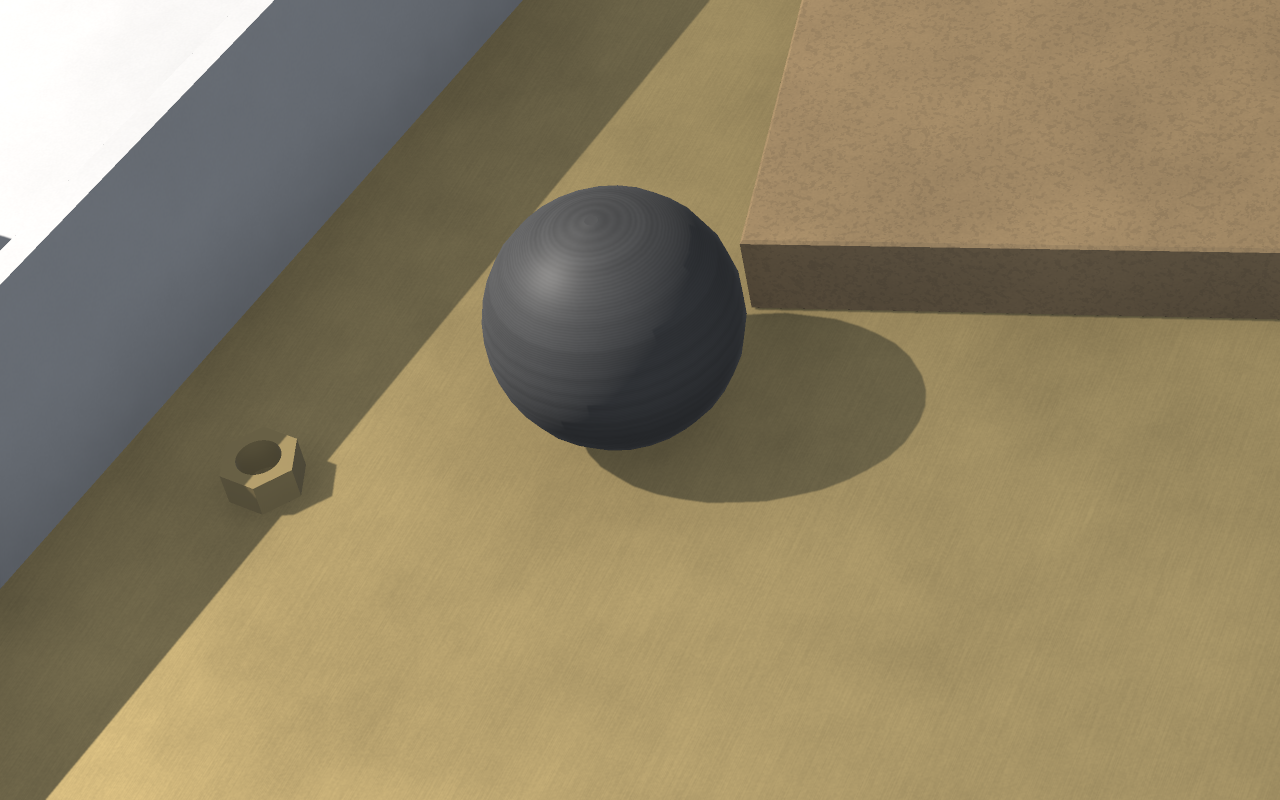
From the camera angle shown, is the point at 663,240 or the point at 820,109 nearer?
the point at 663,240

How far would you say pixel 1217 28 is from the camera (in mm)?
817

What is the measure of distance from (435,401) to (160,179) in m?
0.092

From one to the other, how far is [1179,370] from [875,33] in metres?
0.140

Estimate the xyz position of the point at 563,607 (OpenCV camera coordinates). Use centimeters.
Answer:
(-1.9, 5.1, 74.2)

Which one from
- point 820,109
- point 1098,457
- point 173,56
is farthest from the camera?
point 173,56

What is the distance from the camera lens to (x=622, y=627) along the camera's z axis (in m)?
0.734

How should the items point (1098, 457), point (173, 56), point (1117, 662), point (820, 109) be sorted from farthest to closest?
point (173, 56)
point (820, 109)
point (1098, 457)
point (1117, 662)

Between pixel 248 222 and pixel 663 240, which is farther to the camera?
pixel 248 222

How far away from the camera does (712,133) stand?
0.859 meters

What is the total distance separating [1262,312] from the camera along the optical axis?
770 millimetres

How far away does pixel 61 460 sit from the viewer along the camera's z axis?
2.577ft

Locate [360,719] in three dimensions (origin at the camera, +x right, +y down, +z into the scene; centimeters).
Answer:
(-6.7, 7.7, 72.7)

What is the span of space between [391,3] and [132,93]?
100 millimetres

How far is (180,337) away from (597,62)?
0.517ft

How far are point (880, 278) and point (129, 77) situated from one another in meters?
0.262

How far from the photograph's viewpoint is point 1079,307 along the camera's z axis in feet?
2.562

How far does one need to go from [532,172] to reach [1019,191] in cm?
15.0

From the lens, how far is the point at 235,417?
80.9 cm

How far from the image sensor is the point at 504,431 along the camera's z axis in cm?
78.8

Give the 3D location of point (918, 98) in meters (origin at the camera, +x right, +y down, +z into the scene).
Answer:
(0.075, -0.081, 0.817)

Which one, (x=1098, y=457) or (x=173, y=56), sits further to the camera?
(x=173, y=56)

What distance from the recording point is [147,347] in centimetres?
80.4
